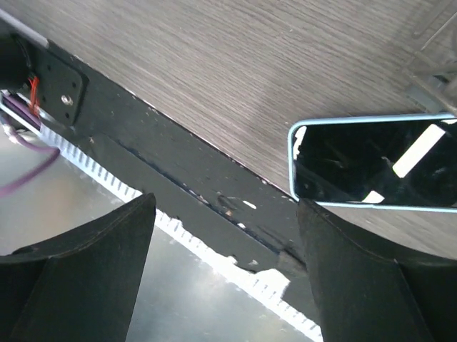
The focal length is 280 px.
Question: The gripper needs to line up with the phone at 389,162; what side-to-side move does that take? Tell me briefly.
Answer: Relative to the jaws, the side-to-side position of the phone at 389,162 is 0.128 m right.

